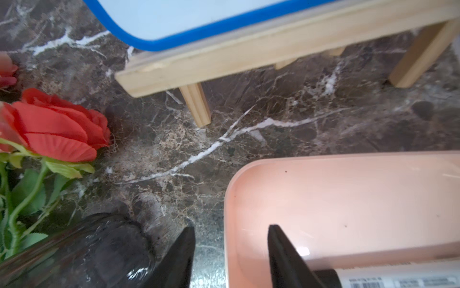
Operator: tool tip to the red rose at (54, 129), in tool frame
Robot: Left by 153 millimetres, up by 36 millimetres, forward by 67 millimetres.
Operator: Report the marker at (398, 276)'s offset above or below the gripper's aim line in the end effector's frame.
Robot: Down by 42 millimetres.
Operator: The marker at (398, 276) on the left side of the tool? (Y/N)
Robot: N.
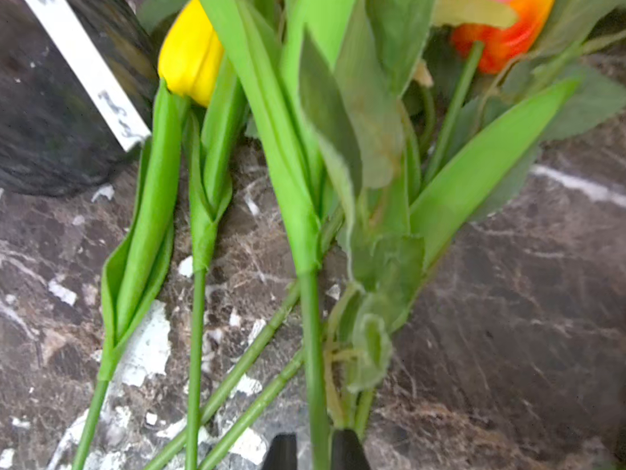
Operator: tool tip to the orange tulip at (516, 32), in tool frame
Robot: Right by 79 millimetres, up by 88 millimetres, forward by 101 millimetres.
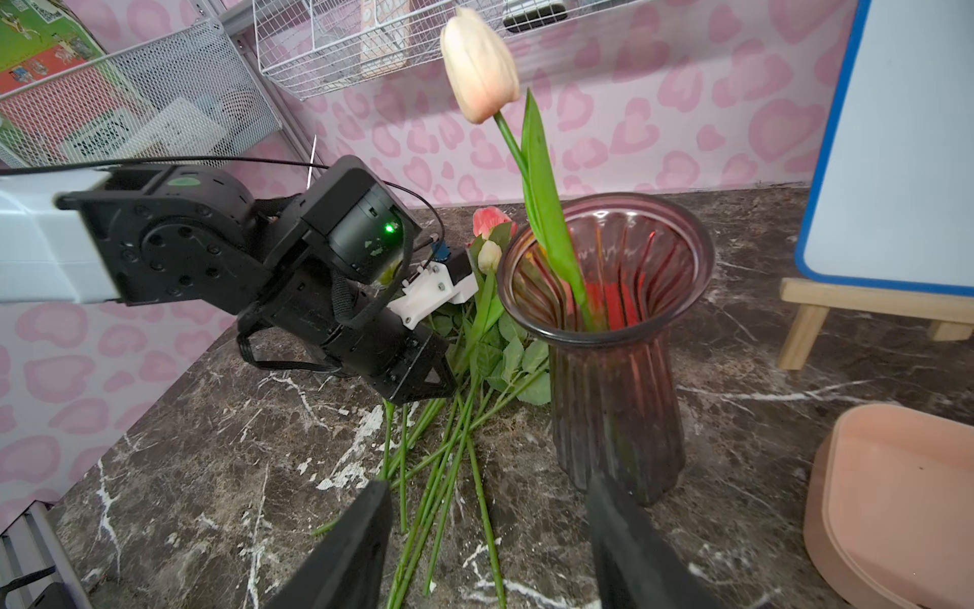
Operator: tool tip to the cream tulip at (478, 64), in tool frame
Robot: Left by 4 millimetres, up by 110 millimetres, forward by 121 millimetres.
